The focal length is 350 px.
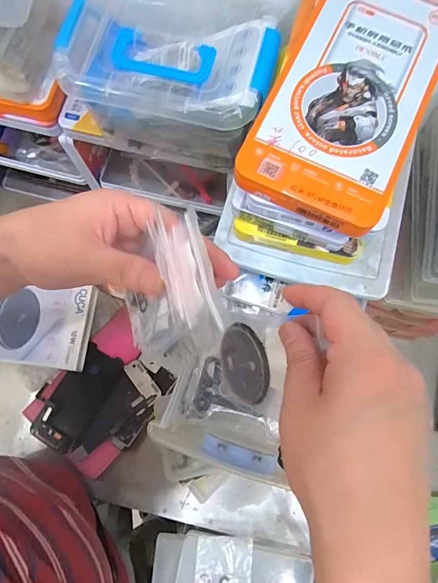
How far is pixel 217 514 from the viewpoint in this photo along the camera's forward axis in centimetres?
46.3

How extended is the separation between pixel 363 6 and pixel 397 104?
0.276 ft

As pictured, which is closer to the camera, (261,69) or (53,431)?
(261,69)

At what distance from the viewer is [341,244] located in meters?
0.26

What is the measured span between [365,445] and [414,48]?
0.894 feet

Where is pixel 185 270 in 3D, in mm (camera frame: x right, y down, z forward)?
(-18, -12, 196)

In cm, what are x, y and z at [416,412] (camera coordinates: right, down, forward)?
(8.3, 5.1, 14.2)

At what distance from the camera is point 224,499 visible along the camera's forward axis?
0.47 m

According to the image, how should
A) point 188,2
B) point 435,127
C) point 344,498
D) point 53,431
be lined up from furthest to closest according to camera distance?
point 53,431 > point 435,127 > point 188,2 > point 344,498

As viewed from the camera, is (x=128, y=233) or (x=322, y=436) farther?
(x=128, y=233)

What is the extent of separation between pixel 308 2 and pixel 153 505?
0.57m

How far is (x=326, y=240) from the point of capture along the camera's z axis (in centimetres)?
26.4

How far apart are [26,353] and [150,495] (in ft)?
0.83

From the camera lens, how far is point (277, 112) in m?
0.24

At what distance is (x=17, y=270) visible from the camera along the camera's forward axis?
0.825 feet

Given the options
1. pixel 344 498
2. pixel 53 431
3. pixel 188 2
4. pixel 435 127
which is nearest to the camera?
pixel 344 498

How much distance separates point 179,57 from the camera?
0.33 m

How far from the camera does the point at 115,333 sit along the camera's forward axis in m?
0.51

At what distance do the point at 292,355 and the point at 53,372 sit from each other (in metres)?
0.44

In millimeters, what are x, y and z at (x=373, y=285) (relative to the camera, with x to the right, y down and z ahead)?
(128, -5, 283)

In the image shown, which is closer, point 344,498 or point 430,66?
point 344,498

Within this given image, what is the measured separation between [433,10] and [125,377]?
493 millimetres

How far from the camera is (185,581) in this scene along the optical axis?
1.406ft
